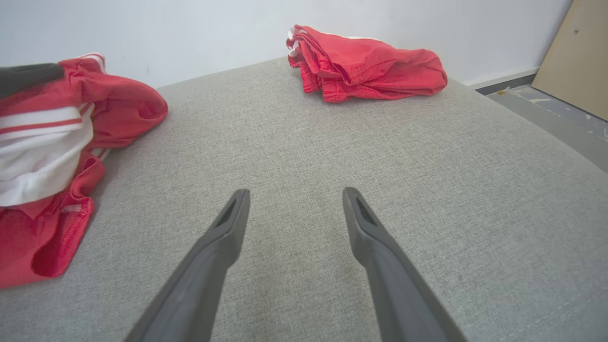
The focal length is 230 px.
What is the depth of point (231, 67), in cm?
55.5
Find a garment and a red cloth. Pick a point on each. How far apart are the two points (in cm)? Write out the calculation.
Garment: at (115, 107), depth ≈ 22.2 cm
Red cloth: at (351, 67), depth ≈ 22.4 cm
Difference across the image ≈ 23.7 cm
Depth difference = 22.4 - 22.2 = 0.2 cm
Straight-line distance = √(difference across the image² + depth difference²) = √(23.7² + 0.2²) = 23.7 cm
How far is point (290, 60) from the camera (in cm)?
31.3
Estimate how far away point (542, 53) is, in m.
0.761
